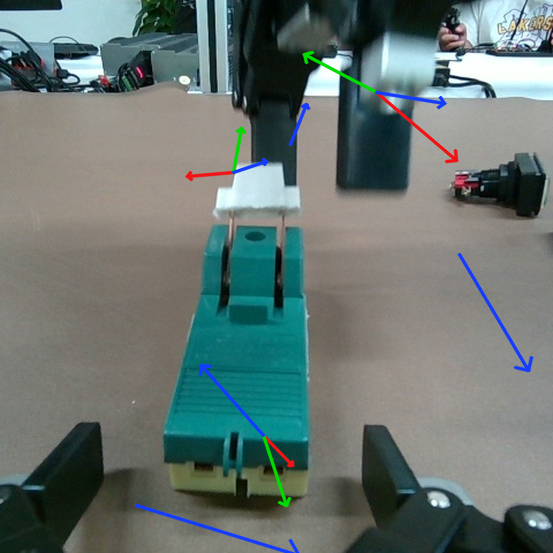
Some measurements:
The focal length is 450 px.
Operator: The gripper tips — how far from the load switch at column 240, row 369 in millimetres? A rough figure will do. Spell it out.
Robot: thirty-eight millimetres
